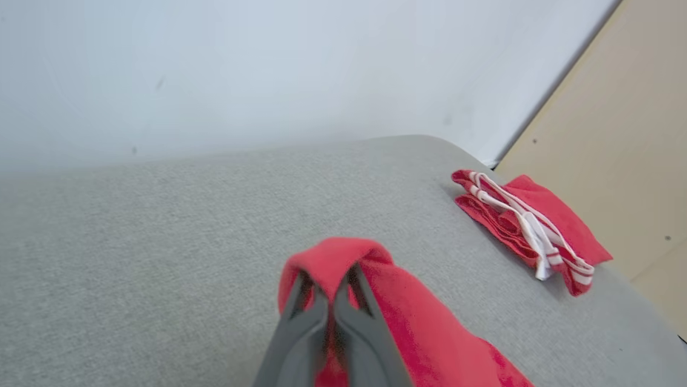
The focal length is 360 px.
[request] Pixel [84, 74] and pixel [164, 296]: which of them is farther from the lens?
[reply] pixel [84, 74]
[request] I'd like the distance from the camera to pixel [410, 227]. I need it in centimetres. Leave out the unit.
[reply] 38.3
[request] Which is nearer to the camera, would you say: pixel [312, 160] or pixel [251, 290]?
[reply] pixel [251, 290]
[request] What depth does the camera see pixel [444, 5] at in centimetres? Leave out the unit.
[reply] 67.0
[request] How far would I have to move to get from pixel [410, 227] to pixel [312, 160] in a straight line in centimetres? Leave out the unit.
[reply] 13.6
[request] Pixel [165, 1]: less than 19 cm from camera? Reply YES or NO.
[reply] NO
